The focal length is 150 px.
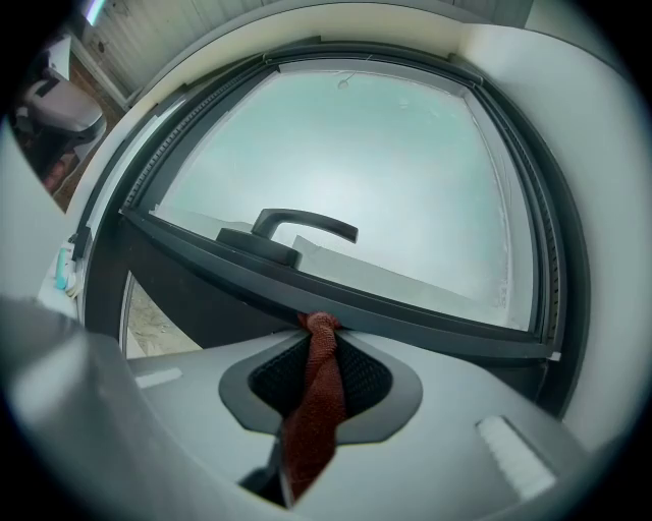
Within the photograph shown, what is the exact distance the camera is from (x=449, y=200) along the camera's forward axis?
7.89 inches

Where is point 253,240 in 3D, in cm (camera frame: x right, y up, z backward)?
(-8.3, 1.7, -16.5)

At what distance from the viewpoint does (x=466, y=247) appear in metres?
0.181

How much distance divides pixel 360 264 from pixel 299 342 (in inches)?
5.02

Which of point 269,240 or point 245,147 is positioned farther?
point 245,147

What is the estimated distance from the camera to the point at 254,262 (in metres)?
0.138

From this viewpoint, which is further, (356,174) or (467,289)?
(356,174)

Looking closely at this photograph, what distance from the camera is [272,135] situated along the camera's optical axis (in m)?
0.275

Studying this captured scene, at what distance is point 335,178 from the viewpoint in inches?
8.86

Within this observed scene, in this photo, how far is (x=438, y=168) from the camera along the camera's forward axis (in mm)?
217

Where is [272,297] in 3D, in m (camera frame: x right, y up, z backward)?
(-0.038, -0.030, -0.103)

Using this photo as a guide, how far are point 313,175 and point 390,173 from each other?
4.90 inches

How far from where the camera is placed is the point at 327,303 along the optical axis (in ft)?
0.328

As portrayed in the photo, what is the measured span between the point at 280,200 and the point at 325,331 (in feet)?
0.648

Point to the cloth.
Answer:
(312, 407)

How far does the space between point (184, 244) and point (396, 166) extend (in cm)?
31.4

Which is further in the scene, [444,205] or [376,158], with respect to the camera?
[376,158]

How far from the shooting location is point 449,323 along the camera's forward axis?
10.5 centimetres
